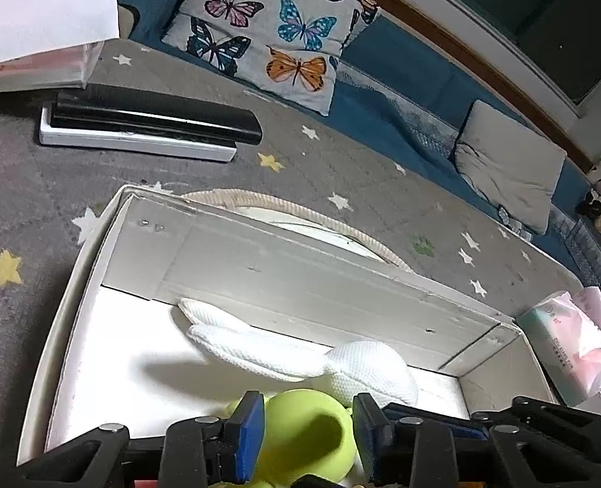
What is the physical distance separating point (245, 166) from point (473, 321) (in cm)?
22.2

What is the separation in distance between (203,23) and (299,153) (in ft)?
3.644

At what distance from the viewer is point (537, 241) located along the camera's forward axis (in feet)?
6.061

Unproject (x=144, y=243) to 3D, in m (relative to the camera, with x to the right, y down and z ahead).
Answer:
(-0.074, -0.002, 0.198)

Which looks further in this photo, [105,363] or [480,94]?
[480,94]

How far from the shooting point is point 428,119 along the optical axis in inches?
72.49

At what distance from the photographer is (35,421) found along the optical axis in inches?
3.80

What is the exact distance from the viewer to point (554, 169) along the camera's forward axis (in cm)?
188.2

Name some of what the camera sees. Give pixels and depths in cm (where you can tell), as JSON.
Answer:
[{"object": "woven mat", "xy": [306, 222]}, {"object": "soft tissue pack", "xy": [576, 347], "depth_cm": 38.1}, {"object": "white box", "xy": [282, 272], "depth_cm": 22.3}]

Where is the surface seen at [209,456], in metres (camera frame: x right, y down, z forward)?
(-0.023, 0.051, 0.095)

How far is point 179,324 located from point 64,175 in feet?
0.436

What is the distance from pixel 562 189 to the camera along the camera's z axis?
2.080m

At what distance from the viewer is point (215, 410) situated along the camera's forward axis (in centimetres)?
20.1

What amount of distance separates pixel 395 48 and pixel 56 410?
1.859m

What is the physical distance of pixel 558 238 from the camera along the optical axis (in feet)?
6.795

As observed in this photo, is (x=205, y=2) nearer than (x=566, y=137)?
Yes

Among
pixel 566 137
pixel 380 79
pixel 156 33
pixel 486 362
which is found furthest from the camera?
pixel 566 137

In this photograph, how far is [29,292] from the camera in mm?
192
